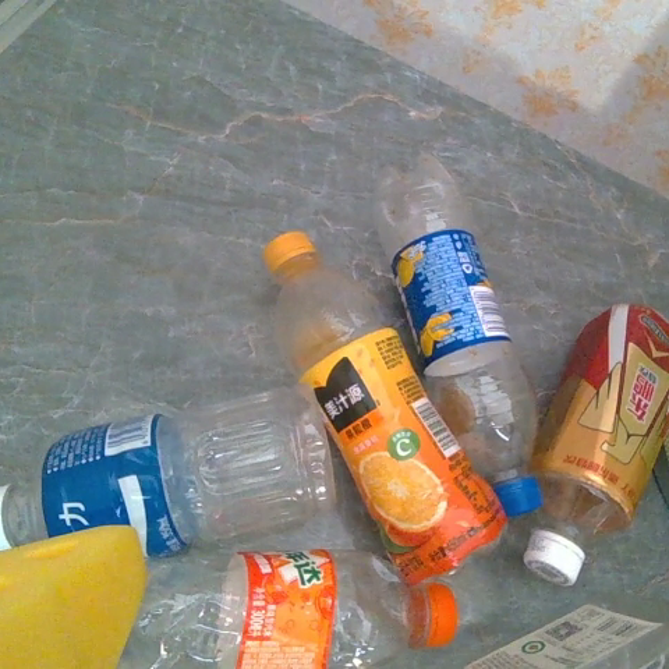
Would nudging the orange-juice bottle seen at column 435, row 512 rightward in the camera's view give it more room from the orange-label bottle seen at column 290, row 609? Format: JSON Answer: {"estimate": "yes"}
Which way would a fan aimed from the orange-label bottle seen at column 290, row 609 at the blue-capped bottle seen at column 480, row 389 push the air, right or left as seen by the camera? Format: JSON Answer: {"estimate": "right"}
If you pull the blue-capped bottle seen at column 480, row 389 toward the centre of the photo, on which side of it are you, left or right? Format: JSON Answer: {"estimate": "left"}
